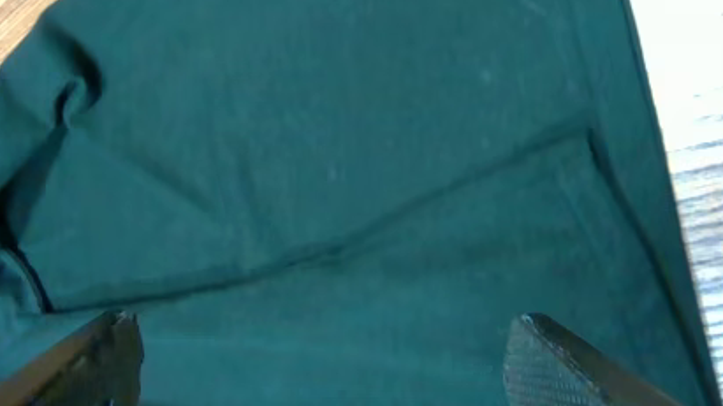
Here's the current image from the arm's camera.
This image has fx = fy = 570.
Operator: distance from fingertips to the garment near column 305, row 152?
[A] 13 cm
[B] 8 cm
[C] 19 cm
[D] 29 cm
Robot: [C]
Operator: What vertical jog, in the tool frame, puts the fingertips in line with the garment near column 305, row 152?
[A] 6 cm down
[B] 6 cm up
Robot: [A]
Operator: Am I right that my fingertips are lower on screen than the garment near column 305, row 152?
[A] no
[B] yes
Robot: [B]
